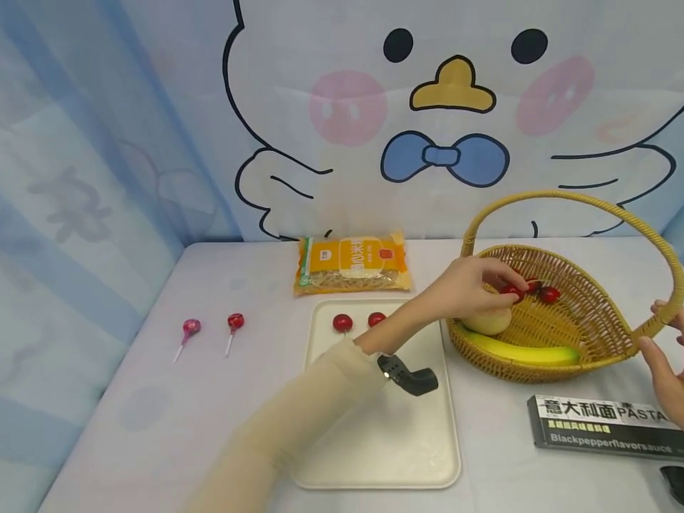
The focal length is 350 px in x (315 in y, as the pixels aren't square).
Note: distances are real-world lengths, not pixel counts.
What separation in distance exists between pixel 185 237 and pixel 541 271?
715 millimetres

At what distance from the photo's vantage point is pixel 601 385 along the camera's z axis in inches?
18.63

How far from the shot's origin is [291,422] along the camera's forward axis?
0.346 m

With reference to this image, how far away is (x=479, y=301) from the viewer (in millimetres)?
402

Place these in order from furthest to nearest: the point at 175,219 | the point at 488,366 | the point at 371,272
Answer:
the point at 175,219 → the point at 371,272 → the point at 488,366

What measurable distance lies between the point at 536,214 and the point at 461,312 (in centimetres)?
40.1

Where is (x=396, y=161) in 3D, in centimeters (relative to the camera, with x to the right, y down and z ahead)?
(9.4, -18.0, 58.5)

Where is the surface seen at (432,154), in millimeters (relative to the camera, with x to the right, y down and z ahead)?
(156, -194, 583)

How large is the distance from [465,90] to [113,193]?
55.5cm

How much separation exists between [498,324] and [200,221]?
63.1cm

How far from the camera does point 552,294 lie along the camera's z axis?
0.558 meters

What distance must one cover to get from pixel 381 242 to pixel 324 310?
0.187 metres

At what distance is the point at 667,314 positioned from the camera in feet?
1.153

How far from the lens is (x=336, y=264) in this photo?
64.6 cm

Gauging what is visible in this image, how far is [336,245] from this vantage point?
0.679 meters

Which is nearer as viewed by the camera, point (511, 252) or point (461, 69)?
point (461, 69)

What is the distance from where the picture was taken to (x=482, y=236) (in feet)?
2.393

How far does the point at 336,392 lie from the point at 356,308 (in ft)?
0.813

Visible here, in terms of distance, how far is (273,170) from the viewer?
64.6cm

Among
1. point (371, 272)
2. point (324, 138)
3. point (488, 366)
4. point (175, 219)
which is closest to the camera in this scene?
point (488, 366)

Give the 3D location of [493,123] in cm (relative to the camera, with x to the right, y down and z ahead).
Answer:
(23.0, -22.3, 50.9)

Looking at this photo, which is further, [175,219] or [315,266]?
[175,219]
